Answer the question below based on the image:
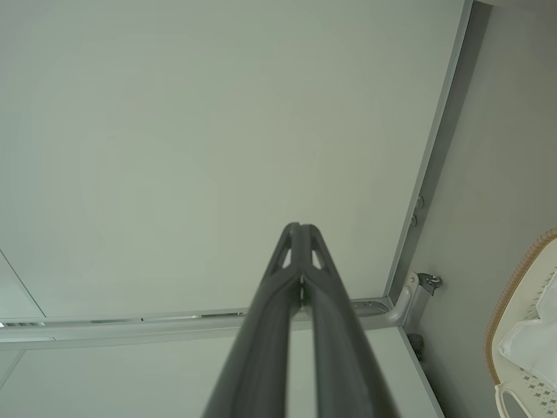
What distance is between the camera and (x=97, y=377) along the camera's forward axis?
0.76 m

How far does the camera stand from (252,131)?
671 millimetres

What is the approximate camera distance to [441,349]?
79.1 centimetres

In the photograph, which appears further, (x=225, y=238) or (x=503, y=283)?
(x=225, y=238)

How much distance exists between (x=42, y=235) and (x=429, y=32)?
106.9cm

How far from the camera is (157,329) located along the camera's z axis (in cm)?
89.4

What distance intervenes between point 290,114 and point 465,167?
1.459 ft

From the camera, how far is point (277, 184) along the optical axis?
0.75 meters

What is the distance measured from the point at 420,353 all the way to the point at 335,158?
700 mm

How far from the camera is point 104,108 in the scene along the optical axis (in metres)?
0.62

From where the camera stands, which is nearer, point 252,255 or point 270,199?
point 270,199

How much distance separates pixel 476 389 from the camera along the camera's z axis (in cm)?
65.3

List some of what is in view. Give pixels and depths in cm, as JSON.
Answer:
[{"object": "basket", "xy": [506, 290], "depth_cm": 39.2}]

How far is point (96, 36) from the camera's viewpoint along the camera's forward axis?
0.56 metres

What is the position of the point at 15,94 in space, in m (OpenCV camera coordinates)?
(-0.547, -0.238, 0.593)

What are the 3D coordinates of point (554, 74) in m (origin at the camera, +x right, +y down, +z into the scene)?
(0.465, -0.227, 0.441)

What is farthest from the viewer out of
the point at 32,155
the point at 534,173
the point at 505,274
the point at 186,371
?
the point at 186,371

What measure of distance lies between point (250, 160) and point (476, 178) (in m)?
0.54
